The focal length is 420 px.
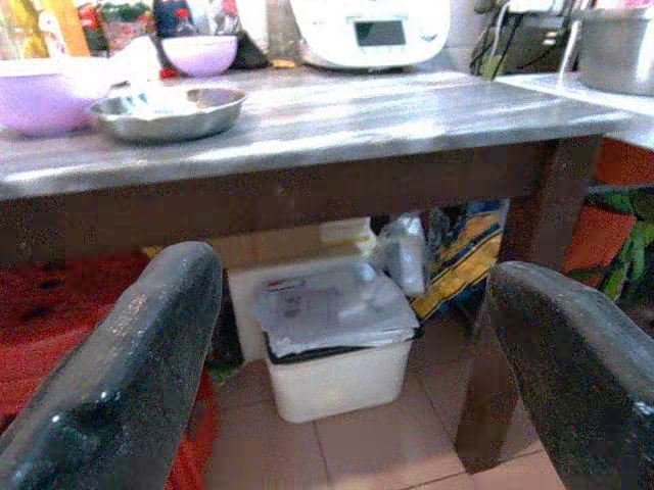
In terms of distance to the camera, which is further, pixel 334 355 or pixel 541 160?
pixel 334 355

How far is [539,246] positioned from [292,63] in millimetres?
609

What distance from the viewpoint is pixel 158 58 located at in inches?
30.90

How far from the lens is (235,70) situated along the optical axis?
82.6 cm

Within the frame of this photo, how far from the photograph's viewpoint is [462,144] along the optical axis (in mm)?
416

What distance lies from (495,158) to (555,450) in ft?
1.450

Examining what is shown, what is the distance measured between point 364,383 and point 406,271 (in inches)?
10.46

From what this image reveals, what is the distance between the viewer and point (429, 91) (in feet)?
1.971

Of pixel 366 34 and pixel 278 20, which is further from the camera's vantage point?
pixel 278 20

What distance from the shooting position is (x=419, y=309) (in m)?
1.026

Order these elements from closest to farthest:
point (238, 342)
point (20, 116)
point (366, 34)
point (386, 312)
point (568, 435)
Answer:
point (568, 435) < point (20, 116) < point (366, 34) < point (386, 312) < point (238, 342)

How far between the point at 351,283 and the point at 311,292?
95mm

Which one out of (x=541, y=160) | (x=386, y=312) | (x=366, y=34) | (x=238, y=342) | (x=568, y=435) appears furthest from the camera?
(x=238, y=342)

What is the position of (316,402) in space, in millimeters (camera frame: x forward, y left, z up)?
(918, 28, -350)

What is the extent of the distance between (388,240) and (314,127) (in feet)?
1.987

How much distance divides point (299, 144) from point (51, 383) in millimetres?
346

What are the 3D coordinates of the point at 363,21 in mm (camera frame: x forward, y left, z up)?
(736, -61, 397)

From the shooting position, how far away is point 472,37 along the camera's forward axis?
1.065 m

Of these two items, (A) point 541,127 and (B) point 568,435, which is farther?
(A) point 541,127

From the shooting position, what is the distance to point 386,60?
73.0 centimetres

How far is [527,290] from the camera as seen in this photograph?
3.37 inches

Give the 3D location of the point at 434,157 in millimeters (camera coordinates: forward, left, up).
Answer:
(446, -114, 93)

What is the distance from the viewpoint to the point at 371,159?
0.428 metres
